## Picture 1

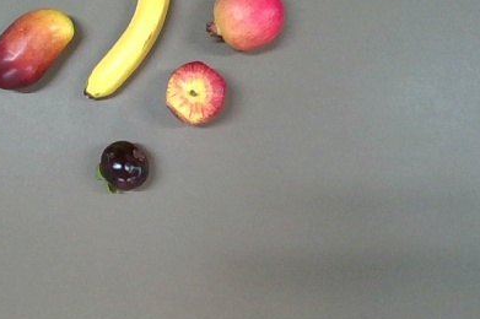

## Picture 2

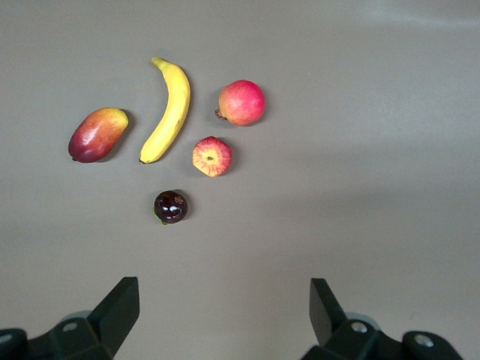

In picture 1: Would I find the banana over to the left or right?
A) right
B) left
B
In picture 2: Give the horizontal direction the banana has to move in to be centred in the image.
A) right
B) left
A
